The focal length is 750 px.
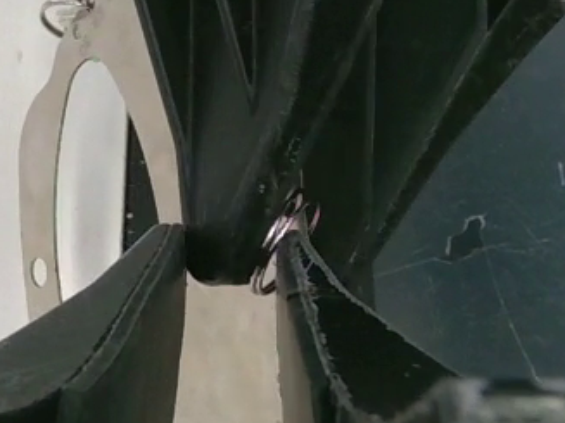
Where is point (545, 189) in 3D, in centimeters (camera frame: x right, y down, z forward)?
(16.1, -1.4, 46.5)

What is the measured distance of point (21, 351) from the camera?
86 mm

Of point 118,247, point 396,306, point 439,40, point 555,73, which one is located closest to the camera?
point 439,40

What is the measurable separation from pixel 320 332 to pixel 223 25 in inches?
2.58

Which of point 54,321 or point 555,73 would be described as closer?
point 54,321

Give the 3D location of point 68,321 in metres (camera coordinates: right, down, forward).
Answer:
(-0.027, 0.014, 0.095)

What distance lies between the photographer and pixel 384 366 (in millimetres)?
82

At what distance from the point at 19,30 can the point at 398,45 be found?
0.922 feet

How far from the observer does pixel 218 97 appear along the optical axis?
0.142m

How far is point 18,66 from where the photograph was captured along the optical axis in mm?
369

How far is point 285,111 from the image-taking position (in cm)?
12.6

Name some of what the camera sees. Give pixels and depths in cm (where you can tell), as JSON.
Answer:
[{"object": "keyring", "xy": [287, 221]}, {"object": "flat metal plate", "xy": [33, 201], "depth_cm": 33.5}]

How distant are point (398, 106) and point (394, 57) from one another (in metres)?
0.010

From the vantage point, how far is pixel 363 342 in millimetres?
89

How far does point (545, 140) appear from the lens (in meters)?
0.475

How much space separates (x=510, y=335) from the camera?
0.427 metres

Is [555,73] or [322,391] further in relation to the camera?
[555,73]
